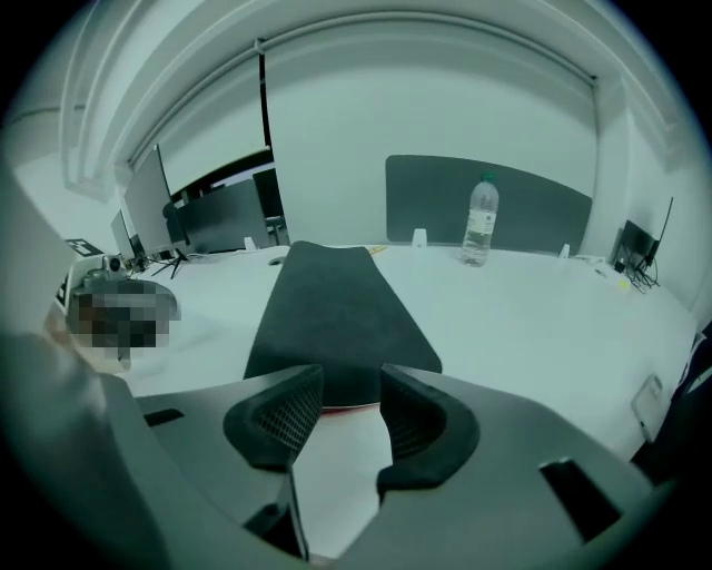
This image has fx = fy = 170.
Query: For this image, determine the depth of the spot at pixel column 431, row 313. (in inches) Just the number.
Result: 10.1
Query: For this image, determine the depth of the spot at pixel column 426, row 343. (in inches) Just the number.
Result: 8.2
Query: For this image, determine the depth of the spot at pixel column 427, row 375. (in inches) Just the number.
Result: 3.3
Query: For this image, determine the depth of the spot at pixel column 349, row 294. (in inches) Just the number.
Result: 11.6
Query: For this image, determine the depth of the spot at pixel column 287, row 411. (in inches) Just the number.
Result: 2.6
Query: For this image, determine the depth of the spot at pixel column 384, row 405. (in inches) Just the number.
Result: 3.9
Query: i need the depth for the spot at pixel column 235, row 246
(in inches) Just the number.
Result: 23.4
